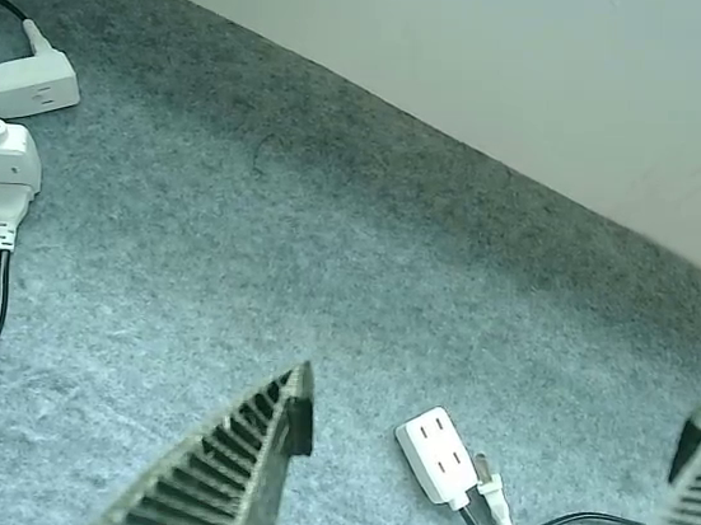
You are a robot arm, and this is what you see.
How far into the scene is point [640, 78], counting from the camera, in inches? 15.2 in
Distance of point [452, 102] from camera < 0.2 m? No
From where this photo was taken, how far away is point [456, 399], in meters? 0.381 m
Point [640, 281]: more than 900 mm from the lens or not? No
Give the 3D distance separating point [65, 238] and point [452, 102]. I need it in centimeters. 29.0 cm
